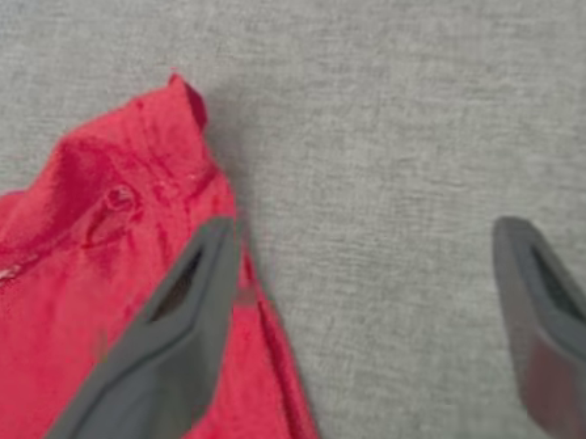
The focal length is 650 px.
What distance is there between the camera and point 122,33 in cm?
20.2

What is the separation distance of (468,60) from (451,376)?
80 millimetres

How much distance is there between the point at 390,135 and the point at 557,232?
4.9 cm

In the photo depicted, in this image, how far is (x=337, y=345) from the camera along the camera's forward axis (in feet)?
0.514

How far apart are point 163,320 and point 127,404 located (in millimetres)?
14

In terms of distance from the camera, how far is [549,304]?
0.280 feet

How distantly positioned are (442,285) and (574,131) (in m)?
0.050

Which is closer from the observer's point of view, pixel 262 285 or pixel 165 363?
pixel 165 363

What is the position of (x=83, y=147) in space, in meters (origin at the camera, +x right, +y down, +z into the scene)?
(-0.055, -0.019, 0.174)

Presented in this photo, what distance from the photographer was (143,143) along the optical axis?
17.2 centimetres

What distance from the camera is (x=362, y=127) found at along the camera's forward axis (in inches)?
6.61

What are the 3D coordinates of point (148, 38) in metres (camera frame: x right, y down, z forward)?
(-0.044, -0.055, 0.198)

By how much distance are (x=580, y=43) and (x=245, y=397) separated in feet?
0.399

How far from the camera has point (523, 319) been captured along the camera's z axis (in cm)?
8.9

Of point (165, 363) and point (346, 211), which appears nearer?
point (165, 363)

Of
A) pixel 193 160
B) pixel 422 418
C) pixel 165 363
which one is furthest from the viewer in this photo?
pixel 193 160

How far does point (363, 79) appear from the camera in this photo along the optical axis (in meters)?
0.172

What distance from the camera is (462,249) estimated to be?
0.500 ft

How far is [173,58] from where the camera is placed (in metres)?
0.193

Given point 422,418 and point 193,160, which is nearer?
point 422,418

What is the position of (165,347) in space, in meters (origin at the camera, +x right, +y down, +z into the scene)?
(-0.016, 0.016, 0.084)

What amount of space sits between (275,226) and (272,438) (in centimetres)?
5.2

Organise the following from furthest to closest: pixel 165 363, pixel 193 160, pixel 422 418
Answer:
pixel 193 160 → pixel 422 418 → pixel 165 363
